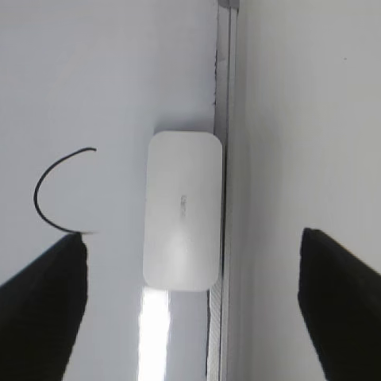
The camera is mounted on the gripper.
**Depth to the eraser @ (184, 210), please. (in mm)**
approx. 343 millimeters

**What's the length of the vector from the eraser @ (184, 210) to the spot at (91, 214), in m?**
approx. 0.082 meters

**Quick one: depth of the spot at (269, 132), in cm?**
approx. 35.5 centimeters

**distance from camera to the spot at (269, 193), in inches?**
approx. 13.9 inches

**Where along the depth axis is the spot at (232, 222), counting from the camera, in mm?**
approx. 351 millimeters

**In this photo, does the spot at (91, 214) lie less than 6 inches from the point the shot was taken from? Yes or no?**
no

